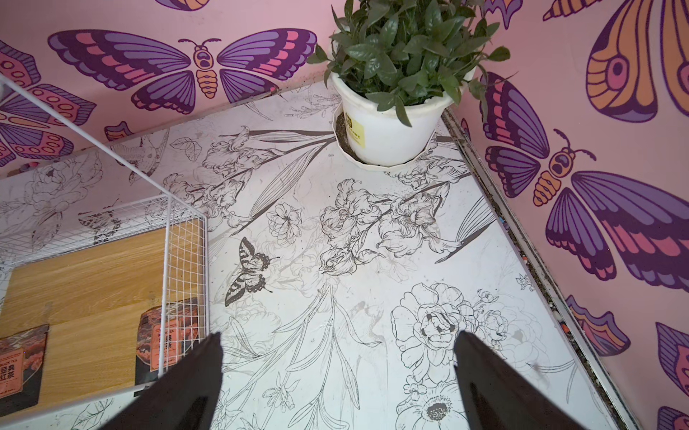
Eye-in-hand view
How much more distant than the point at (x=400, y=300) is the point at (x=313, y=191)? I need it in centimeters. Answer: 6.7
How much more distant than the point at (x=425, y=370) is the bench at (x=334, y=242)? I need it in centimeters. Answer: 6.4
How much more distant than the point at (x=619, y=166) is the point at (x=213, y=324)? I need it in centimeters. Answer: 9.2
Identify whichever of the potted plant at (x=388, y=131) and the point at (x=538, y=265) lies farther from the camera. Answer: point at (x=538, y=265)
